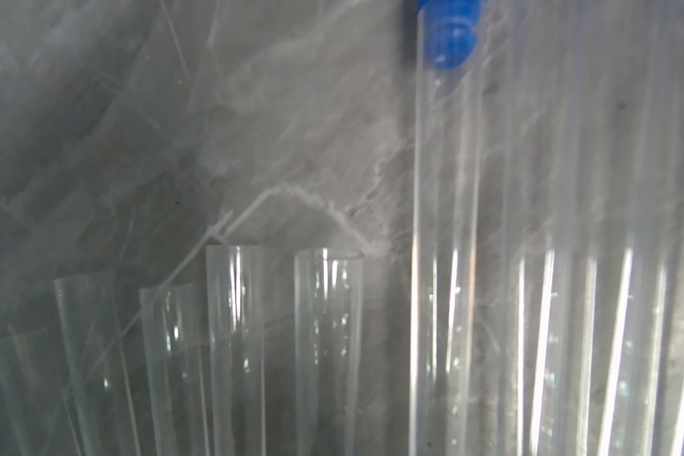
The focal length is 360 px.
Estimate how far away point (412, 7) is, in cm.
9.3
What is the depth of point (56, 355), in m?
0.126
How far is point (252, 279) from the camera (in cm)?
10.8
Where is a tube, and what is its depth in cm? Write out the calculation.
Location: (329, 272)
Edges: (296, 422), (354, 422)
Size in pixels = 354 - 296 = 58 px
Real size: about 1.8 cm
Distance from the camera = focal length * real size / size in pixels = 360 * 1.8 / 58 = 11.2 cm
